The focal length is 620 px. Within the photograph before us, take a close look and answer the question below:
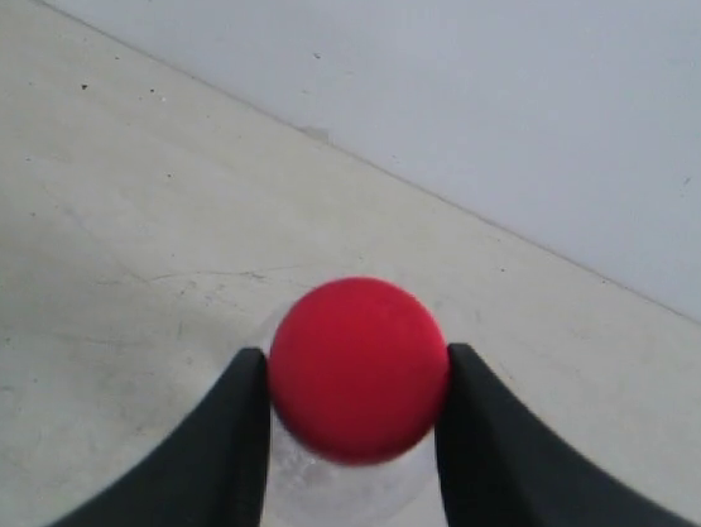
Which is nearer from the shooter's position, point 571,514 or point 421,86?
point 571,514

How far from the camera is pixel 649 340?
40.5cm

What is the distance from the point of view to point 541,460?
80mm

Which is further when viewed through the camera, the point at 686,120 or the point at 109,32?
the point at 109,32

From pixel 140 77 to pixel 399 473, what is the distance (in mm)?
306

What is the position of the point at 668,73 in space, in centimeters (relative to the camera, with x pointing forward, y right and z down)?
(29.9, 15.5, -9.2)

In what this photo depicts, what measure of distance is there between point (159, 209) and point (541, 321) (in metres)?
0.24

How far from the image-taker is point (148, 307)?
0.34 metres

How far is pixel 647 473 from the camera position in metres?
0.36

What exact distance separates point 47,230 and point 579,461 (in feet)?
1.11

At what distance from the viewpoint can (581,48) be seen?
0.31 meters

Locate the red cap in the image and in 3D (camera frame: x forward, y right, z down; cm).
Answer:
[356,369], at (10.5, 0.1, 1.8)

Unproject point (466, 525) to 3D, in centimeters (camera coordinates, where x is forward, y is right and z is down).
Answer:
(10.0, 1.8, 4.1)

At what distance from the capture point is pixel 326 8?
0.35m

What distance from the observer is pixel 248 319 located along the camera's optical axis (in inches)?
13.80

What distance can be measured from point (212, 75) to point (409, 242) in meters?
0.18

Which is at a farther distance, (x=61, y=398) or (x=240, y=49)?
(x=240, y=49)

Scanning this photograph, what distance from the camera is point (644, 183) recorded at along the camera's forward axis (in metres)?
0.36
